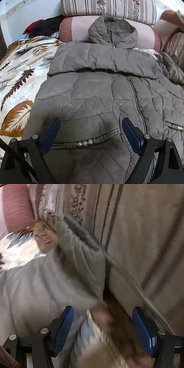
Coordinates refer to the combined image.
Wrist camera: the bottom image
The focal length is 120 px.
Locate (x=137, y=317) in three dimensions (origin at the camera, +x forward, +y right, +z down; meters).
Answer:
(0.090, 0.038, 0.036)

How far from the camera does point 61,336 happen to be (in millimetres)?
76

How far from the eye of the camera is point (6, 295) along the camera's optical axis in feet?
0.499

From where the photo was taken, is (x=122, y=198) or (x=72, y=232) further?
(x=72, y=232)

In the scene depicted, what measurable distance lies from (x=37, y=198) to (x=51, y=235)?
0.188m

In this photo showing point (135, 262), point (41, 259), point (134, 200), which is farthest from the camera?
point (41, 259)

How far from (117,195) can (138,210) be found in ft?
0.084

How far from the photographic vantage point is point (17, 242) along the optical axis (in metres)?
0.266

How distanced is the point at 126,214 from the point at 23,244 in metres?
0.282

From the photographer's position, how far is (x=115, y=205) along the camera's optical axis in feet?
0.274

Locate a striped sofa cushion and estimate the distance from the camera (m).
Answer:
[161, 223], 0.057 m

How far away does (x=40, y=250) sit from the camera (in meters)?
0.238

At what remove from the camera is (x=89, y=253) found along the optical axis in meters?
0.109

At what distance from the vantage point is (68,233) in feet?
0.391

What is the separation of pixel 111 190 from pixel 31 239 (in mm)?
272

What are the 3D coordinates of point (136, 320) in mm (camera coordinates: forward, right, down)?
(90, 38, 39)

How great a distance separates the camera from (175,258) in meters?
0.057

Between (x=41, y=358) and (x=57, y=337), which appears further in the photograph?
(x=57, y=337)
